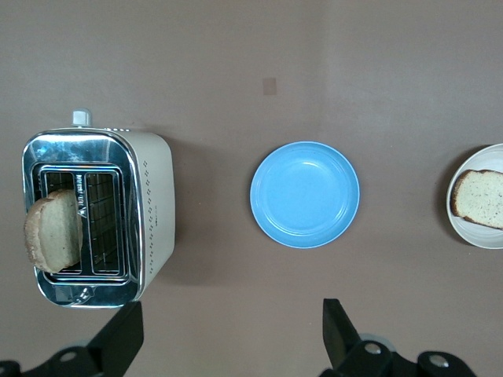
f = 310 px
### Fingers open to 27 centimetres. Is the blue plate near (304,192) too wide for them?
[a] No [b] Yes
a

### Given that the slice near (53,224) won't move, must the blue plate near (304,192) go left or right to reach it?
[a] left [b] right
a

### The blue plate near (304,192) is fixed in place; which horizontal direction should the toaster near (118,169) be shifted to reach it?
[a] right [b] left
a

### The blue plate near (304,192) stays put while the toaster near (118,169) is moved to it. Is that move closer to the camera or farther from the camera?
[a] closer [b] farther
b

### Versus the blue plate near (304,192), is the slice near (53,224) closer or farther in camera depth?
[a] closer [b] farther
a

